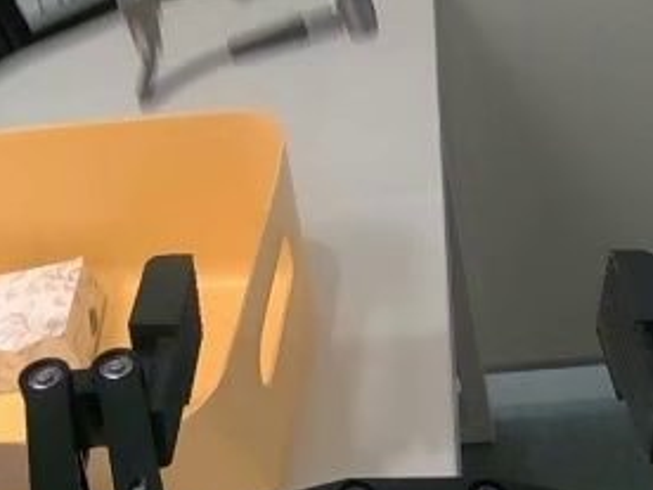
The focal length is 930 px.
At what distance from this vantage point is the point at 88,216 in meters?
0.569

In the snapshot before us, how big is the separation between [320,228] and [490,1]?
37.8cm

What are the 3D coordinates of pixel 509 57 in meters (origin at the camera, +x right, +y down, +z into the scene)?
(0.190, -0.193, 0.945)

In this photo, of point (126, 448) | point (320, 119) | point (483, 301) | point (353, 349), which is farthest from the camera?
point (483, 301)

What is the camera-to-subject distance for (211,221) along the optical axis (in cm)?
56.3

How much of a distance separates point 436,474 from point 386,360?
0.083 metres

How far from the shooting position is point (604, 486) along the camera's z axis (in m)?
1.316

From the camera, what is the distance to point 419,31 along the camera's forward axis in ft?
2.598

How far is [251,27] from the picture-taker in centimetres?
84.4

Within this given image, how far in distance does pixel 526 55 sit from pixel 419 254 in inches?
16.44

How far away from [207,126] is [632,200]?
0.708m

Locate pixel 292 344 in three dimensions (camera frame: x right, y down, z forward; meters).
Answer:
(-0.018, 0.054, 0.516)

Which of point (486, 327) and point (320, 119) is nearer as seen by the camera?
point (320, 119)

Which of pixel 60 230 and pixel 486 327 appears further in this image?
pixel 486 327

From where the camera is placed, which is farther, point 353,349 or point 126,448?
point 353,349

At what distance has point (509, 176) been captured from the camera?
1.062 metres

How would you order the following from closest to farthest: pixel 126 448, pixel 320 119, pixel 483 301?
pixel 126 448
pixel 320 119
pixel 483 301

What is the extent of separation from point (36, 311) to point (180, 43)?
0.380m

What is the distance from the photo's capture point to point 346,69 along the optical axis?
2.538 feet

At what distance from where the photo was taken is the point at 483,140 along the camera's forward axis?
102.6cm

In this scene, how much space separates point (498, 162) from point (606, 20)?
210mm

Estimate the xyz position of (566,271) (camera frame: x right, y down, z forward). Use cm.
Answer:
(30.5, 3.2, 117.5)

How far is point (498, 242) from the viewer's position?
1.140 m
